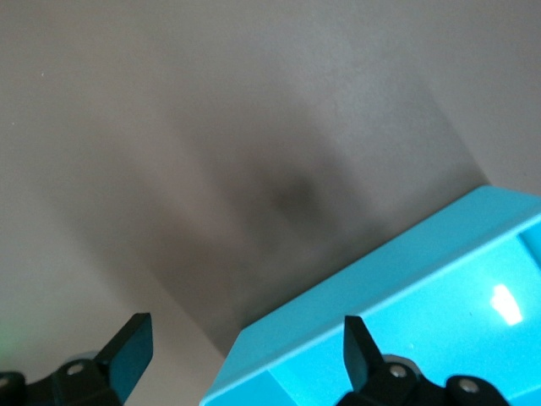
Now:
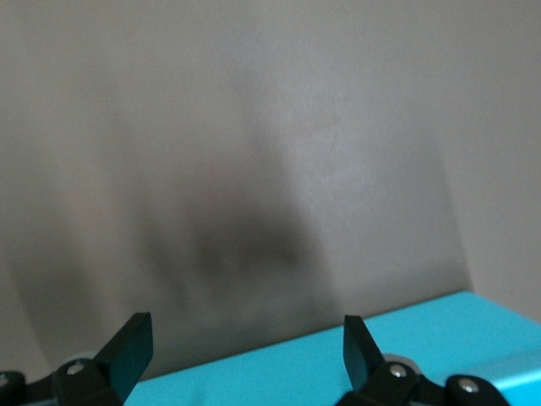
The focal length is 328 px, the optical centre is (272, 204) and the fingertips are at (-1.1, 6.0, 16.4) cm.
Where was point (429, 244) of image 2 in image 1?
[440, 158]
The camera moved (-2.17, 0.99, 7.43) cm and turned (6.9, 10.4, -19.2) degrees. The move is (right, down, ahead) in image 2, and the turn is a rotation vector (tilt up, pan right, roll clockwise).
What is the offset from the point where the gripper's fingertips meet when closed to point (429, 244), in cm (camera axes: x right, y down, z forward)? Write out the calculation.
Same point in image 1: (440, 158)
Lens distortion: small
Corrected for the turn = (440, 158) rotated by (-6.9, -10.4, 19.2) degrees = (370, 243)
Parallax in x = 370 − 429 = -59 px
Pixels from centre = 370 − 272 = 98 px
Depth = (focal length × move right − pixels from centre × move ahead) / parallax = (328 × (-2.17) − 98 × 7.43) / (-59) = (-711.76 − 728.14) / (-59) = -1439.9 / (-59) = 24.4 cm
Right of the camera = (x − centre x) × depth / focal length = (429 − 272) × 24.4 / 328 = 11.7 cm
Down from the camera = (y − centre y) × depth / focal length = (244 − 204) × 24.4 / 328 = 3.0 cm
From the fingertips = (right, down, depth) − fingertips = (11.7, 3.0, 24.4) − (-1.1, 6.0, 16.4) = (12.8, -3.0, 8.0) cm
If I closed now, would that point be between the fingertips? no
